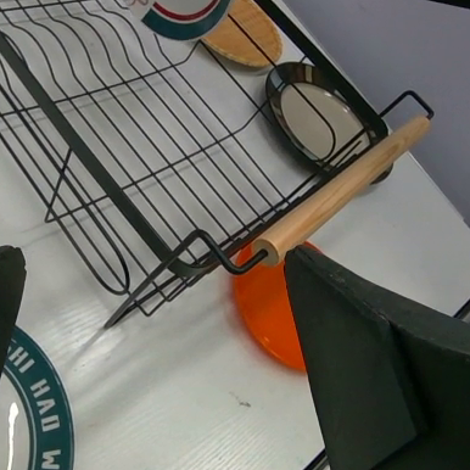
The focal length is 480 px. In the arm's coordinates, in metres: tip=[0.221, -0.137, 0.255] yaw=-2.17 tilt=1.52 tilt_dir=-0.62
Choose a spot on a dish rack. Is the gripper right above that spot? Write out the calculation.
Dish rack: pixel (138, 134)
Spot straight below the gripper: (20, 411)
Error right in the image ≈ 0.075 m
Error up in the image ≈ 0.296 m
Image right, in the arm's axes = (cos(yaw), sin(yaw)) = (cos(-2.17), sin(-2.17)) = (-0.564, -0.826)
Image up, in the arm's axes = (-sin(yaw), cos(yaw)) = (0.826, -0.564)
Move = error right × image right + error up × image up = 0.075 × (-0.564, -0.826) + 0.296 × (0.826, -0.564) = (0.202, -0.229) m
New position = tip + move = (0.221, -0.137) + (0.202, -0.229) = (0.423, -0.366) m
Distance to move = √(0.202² + (-0.229)²) = 0.305 m
Lined up (within 0.02 m)? 0.305 ≥ 0.02, so no
